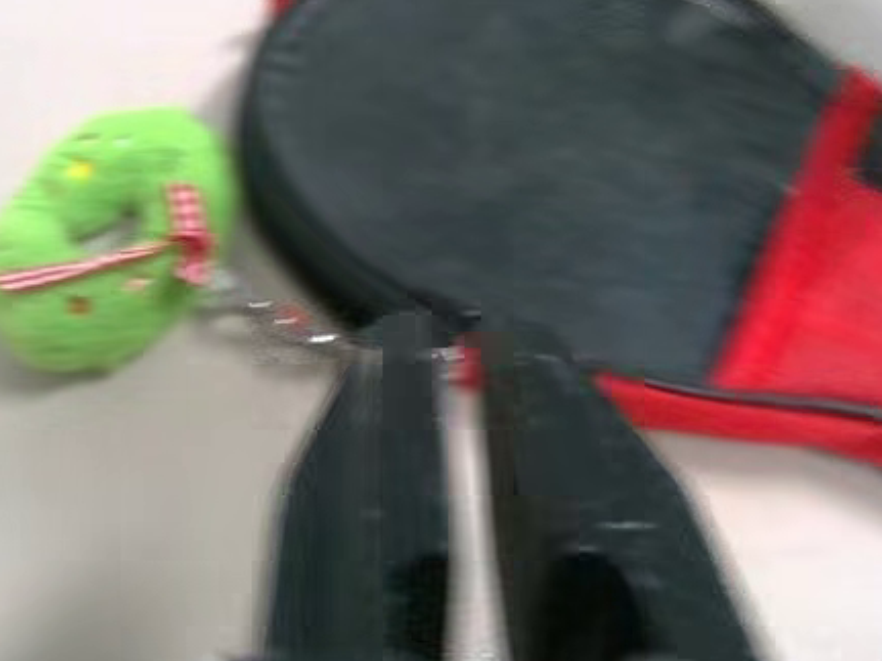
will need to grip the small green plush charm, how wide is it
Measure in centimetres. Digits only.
5.0
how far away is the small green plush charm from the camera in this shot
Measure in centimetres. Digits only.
17.0
